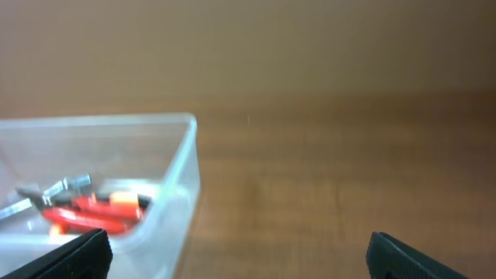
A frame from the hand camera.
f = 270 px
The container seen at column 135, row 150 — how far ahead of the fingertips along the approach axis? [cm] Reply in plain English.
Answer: The forward offset of the container seen at column 135, row 150 from the gripper's fingertips along the gripper's axis is 24.9 centimetres.
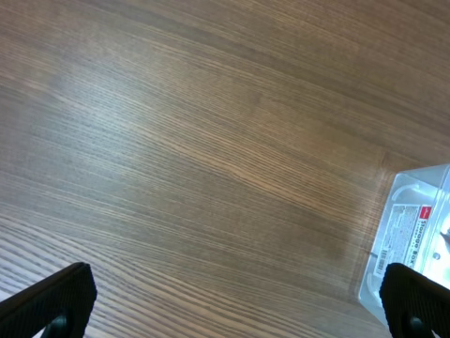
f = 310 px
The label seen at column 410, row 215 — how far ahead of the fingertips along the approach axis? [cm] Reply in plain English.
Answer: The forward offset of the label seen at column 410, row 215 from the gripper's fingertips along the gripper's axis is 18.0 centimetres.
